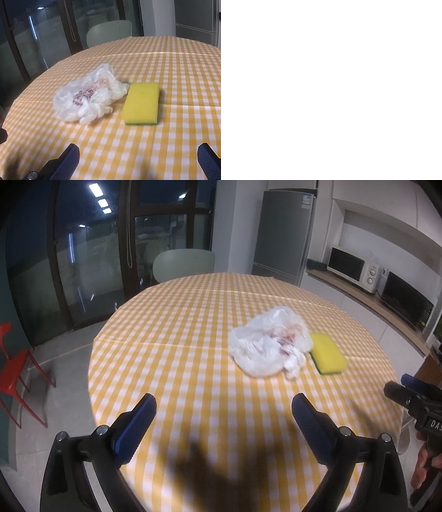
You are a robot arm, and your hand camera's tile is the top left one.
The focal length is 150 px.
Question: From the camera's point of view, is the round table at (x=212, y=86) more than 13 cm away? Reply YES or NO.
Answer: YES.

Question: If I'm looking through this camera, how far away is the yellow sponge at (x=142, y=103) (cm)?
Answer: 24.2 cm.

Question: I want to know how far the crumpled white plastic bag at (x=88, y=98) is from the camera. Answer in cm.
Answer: 26.3 cm.

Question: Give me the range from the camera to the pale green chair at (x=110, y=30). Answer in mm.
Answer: 1244 mm.

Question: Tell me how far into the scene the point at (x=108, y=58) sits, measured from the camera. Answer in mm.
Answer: 534 mm.

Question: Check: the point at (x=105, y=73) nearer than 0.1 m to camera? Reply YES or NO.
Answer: NO.

